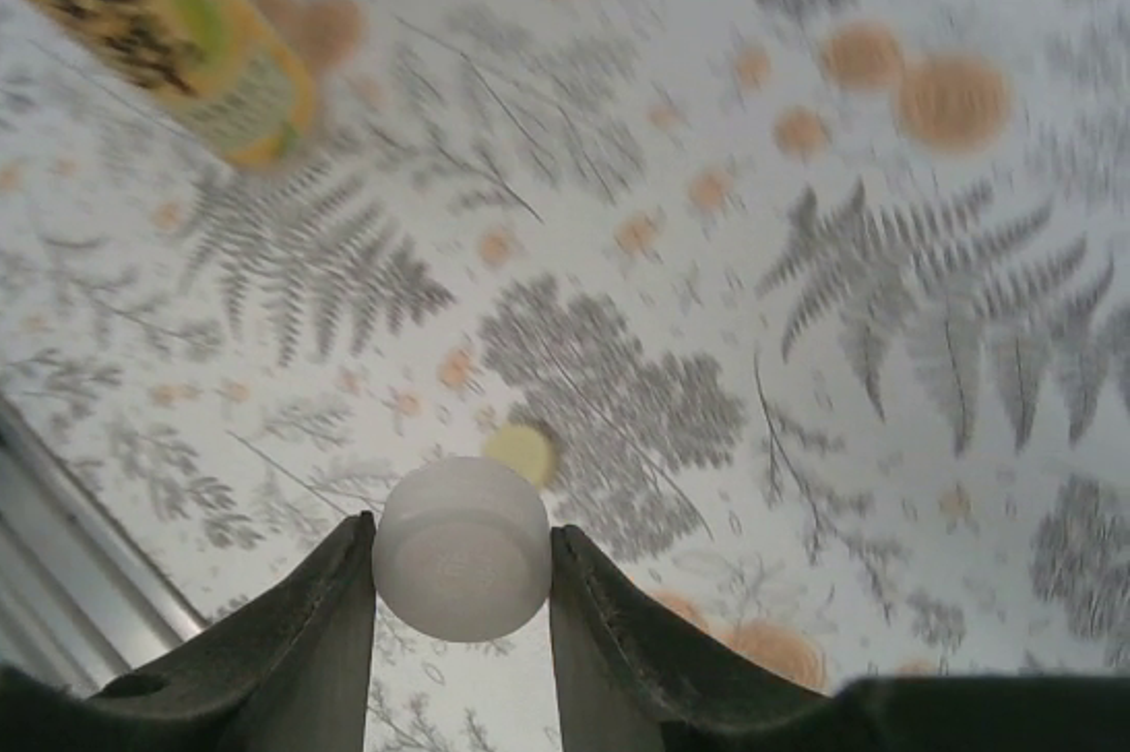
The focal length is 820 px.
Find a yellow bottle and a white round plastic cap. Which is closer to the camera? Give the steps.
Yellow bottle: pixel (160, 7), depth ≈ 29.0 cm
White round plastic cap: pixel (461, 550), depth ≈ 13.4 cm
Depths: 13.4 < 29.0
Closer: white round plastic cap
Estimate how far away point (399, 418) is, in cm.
36.7
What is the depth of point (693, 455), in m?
0.328
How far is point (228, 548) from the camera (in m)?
0.381
